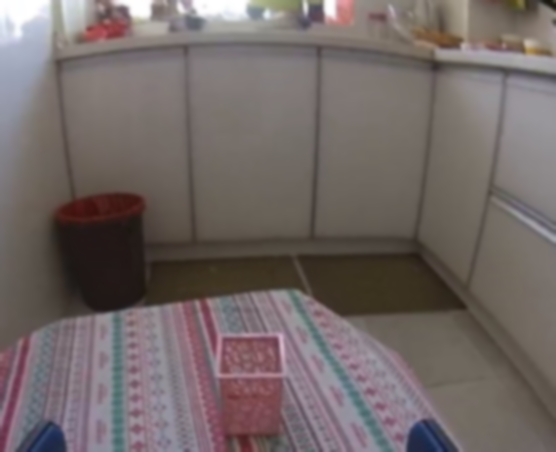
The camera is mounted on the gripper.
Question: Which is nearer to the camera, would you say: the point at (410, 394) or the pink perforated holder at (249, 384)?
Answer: The pink perforated holder at (249, 384).

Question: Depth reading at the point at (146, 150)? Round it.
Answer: 50 in.

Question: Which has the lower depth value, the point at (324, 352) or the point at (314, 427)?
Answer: The point at (314, 427).

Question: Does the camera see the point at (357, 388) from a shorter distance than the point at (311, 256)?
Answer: Yes.

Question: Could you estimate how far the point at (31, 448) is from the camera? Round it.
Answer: 3 in.

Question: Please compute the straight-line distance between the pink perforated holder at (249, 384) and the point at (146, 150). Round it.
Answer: 40 in.

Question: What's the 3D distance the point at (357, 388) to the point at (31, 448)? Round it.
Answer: 20 in.

